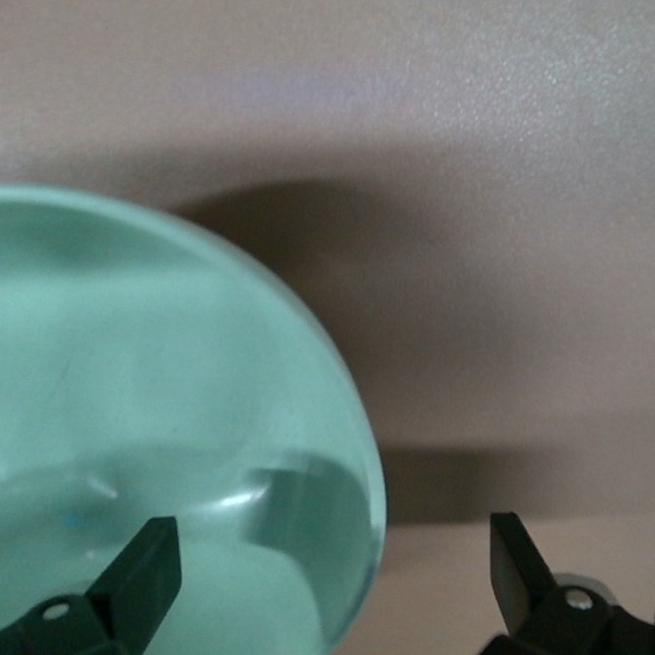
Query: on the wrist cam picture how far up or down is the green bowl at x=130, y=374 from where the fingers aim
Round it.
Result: Up: 2 in.
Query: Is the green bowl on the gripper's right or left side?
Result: Left.
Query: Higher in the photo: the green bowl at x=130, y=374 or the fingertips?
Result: The green bowl at x=130, y=374.
